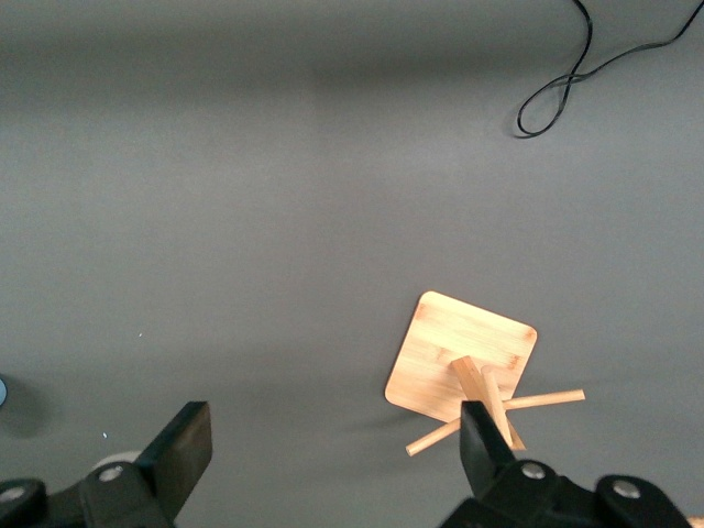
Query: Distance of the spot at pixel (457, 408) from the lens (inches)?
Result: 22.7
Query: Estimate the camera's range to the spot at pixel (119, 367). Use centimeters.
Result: 59.4
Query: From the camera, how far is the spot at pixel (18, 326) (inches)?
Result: 23.3
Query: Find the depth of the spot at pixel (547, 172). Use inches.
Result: 21.3
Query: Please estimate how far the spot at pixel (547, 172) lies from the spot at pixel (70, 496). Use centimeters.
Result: 56.8
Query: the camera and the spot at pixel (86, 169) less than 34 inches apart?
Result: yes
